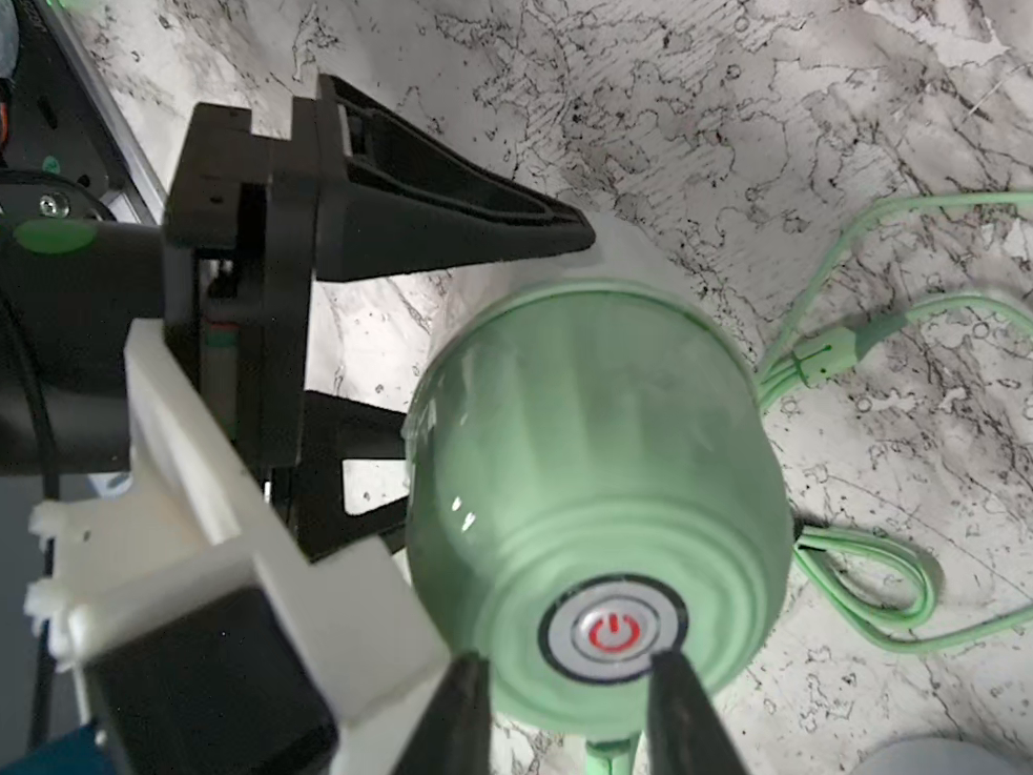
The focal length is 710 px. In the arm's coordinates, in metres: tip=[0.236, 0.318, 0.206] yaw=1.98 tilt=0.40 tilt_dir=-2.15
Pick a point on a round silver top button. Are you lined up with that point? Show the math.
Round silver top button: pixel (613, 631)
Where the gripper would land: (616, 576)
Error right in the picture ≈ -0.002 m
Error up in the picture ≈ -0.014 m
Picture right, in the arm's axes = (cos(yaw), sin(yaw)) = (cos(1.98), sin(1.98)) = (-0.398, 0.917)
Picture up, in the arm's axes = (-sin(yaw), cos(yaw)) = (-0.917, -0.398)
Move = error right × picture right + error up × picture up = -0.002 × (-0.398, 0.917) + (-0.014) × (-0.917, -0.398) = (0.014, 0.004) m
New position = tip + move = (0.236, 0.318) + (0.014, 0.004) = (0.250, 0.322) m
Distance to move = √(0.014² + 0.004²) = 0.015 m
Lined up (within 0.02 m)? 0.015 < 0.02, so yes
